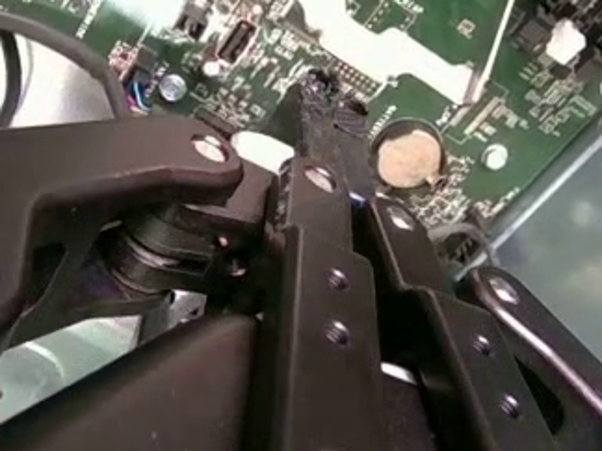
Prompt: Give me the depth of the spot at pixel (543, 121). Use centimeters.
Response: 22.5

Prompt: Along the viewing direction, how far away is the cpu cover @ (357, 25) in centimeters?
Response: 20.5

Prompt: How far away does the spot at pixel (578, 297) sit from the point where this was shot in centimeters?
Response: 20.1

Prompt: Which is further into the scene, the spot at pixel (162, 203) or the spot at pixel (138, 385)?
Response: spot at pixel (162, 203)

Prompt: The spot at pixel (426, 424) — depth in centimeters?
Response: 9.1

